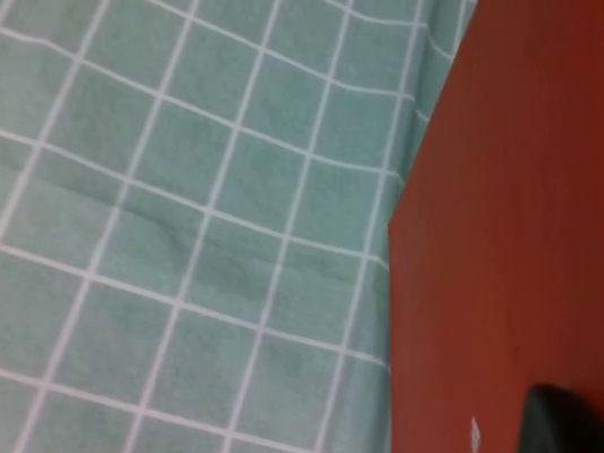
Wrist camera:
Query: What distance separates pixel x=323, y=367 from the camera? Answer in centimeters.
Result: approximately 34.4 centimeters
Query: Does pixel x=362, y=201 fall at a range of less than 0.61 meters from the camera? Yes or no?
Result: yes
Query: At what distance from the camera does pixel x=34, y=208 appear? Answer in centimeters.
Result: approximately 32.2 centimeters
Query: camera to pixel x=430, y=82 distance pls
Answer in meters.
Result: approximately 0.452 meters
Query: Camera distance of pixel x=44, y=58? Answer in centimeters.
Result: approximately 35.3 centimeters
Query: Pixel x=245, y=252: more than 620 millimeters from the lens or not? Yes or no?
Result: no
